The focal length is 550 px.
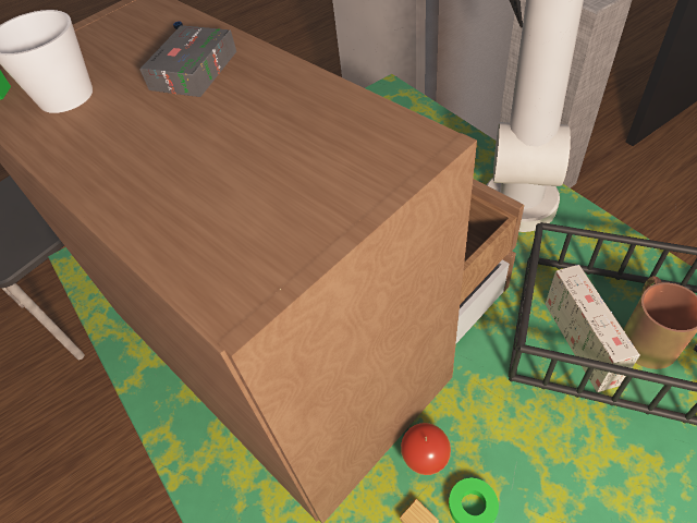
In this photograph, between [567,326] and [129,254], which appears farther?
[567,326]

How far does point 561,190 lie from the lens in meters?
1.08

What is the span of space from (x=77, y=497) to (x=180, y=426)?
1.04 m

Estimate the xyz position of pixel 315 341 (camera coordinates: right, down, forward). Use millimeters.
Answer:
(-28, 67, 463)

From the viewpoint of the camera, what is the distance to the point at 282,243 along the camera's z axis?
0.44 m

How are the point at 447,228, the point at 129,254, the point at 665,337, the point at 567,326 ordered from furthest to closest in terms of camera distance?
the point at 567,326 → the point at 665,337 → the point at 447,228 → the point at 129,254

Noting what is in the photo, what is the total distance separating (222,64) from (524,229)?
2.077 feet

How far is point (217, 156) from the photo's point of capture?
1.699ft

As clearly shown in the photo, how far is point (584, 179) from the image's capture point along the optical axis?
221.4 centimetres

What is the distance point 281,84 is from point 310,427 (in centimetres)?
35.3

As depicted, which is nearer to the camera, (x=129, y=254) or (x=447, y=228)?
(x=129, y=254)

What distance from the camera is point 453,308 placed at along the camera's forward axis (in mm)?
691

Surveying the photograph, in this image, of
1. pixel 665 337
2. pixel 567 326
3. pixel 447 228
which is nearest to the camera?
pixel 447 228

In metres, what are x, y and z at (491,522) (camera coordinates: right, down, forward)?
(0.183, 0.334, 0.709)

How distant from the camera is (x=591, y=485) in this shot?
743mm

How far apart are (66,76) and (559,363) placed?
760 millimetres

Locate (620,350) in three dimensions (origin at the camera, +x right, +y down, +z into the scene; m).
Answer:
(0.371, 0.121, 0.757)

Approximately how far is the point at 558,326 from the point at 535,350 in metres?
0.16

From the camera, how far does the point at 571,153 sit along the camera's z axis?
2000mm

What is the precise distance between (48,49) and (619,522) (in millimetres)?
852

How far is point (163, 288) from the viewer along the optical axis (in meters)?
0.43

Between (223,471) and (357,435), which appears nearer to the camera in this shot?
(357,435)

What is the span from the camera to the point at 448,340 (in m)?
0.74
